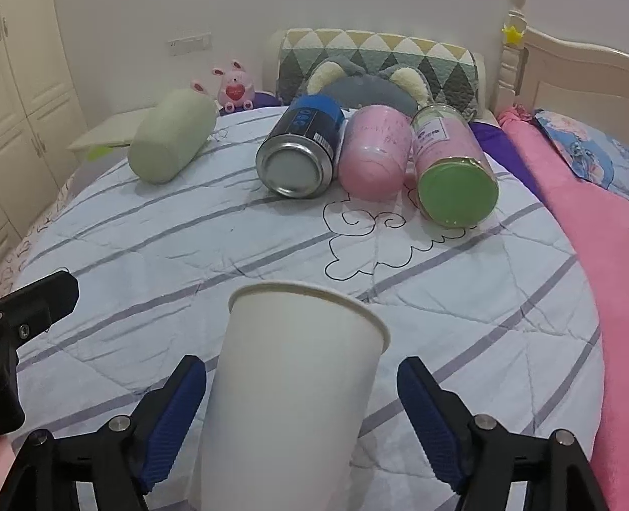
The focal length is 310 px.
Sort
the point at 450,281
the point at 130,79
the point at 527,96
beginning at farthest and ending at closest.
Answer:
the point at 130,79, the point at 527,96, the point at 450,281

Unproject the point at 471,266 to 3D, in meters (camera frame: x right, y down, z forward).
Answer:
(0.113, 0.006, 0.204)

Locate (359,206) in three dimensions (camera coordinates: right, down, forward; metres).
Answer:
(0.037, -0.041, 0.253)

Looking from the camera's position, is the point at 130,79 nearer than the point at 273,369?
No

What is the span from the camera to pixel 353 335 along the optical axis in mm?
105

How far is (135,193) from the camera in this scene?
283 mm

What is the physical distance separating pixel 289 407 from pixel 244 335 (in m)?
0.030

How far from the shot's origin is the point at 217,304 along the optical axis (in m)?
0.185

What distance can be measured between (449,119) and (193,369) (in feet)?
0.915

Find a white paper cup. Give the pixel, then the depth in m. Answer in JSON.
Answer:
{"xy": [290, 415], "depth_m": 0.088}

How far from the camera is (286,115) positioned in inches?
10.44

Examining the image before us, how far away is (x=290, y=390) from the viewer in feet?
0.299

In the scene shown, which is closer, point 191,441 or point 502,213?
point 191,441

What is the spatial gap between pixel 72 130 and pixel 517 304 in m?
2.203

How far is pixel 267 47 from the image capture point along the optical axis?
3.007 feet

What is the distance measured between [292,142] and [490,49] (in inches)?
43.41

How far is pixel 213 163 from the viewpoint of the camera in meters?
0.315

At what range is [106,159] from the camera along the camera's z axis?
3.184 feet
